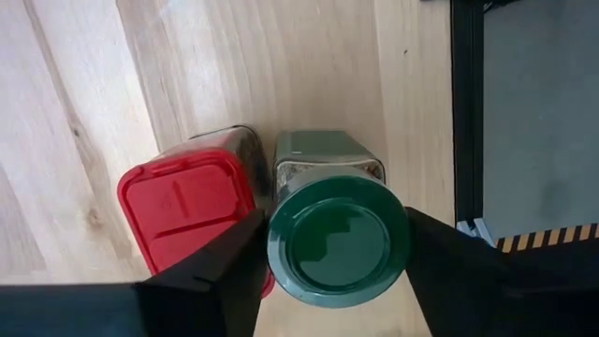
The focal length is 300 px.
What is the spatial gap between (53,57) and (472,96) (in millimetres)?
246

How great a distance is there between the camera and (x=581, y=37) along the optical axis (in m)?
0.18

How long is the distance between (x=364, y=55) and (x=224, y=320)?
16.0 cm

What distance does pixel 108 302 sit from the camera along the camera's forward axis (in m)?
0.04

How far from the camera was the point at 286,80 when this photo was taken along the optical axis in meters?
0.18

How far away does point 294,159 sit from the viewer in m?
0.11

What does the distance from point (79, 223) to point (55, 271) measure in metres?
0.04

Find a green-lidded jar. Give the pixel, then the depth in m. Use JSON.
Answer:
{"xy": [338, 238], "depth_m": 0.087}

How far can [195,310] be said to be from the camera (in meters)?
0.05

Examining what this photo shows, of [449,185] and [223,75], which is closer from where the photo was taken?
[223,75]

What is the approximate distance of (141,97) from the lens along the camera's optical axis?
6.91 inches

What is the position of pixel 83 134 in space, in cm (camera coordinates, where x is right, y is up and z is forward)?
(-13.0, 2.2, 17.9)

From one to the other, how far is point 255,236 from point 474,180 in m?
0.18

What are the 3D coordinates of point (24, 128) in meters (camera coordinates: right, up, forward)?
(-0.163, 0.025, 0.176)

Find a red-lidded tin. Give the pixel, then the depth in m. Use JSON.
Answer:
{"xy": [187, 206], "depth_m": 0.109}

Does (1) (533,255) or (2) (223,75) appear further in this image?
(1) (533,255)

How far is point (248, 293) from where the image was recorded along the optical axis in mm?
79

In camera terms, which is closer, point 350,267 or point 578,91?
point 350,267

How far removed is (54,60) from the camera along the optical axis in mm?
167
